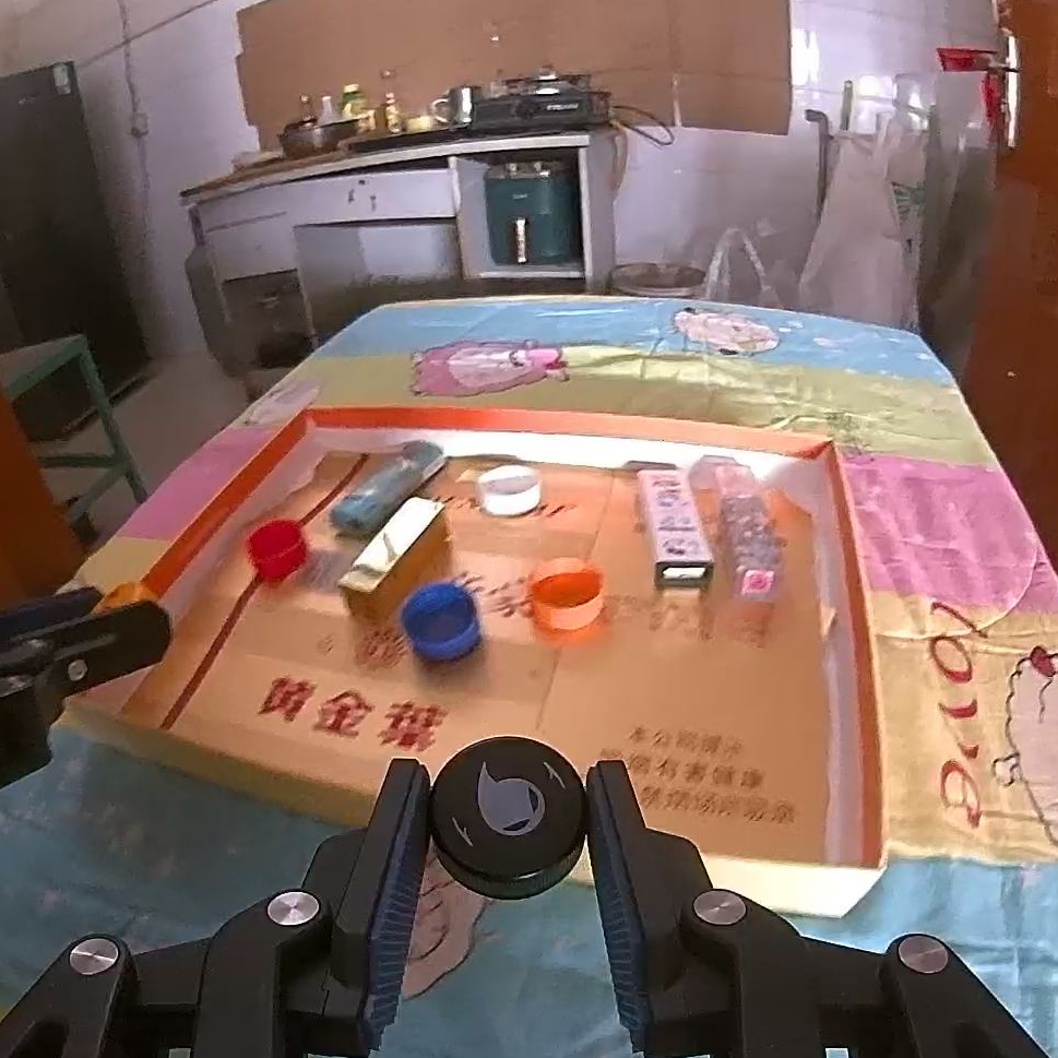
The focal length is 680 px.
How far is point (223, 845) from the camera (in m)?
0.211
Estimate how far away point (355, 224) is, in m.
1.678
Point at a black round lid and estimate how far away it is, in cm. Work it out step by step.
Pixel: (510, 805)
Opposite edges: (507, 737), (507, 899)
Size in pixels = 899 - 737 = 162 px
Real size ≈ 3.0 cm
Distance from the camera = focal length * real size / size in pixels = 680 * 3.0 / 162 = 12.6 cm
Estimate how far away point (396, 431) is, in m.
0.373
